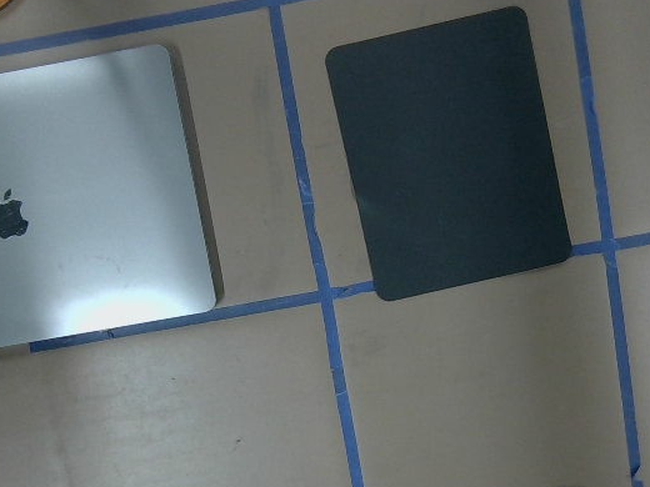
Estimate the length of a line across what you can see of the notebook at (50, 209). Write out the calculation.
Actual size ≈ 21.5 cm
Opposite edges: (24, 70), (74, 333)
Size in pixels = √((74 − 24)² + (333 − 70)²) = 268 px
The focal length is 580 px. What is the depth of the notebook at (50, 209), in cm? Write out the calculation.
Depth = focal length × actual size ÷ size in pixels = 580 × 21.5 ÷ 268 = 46.5 cm
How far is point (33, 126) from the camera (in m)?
0.46
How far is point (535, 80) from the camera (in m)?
0.47
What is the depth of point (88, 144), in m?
0.47
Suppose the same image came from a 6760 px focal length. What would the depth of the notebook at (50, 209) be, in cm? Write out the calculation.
Depth = focal length × actual size ÷ size in pixels = 6760 × 21.5 ÷ 268 = 542.3 cm
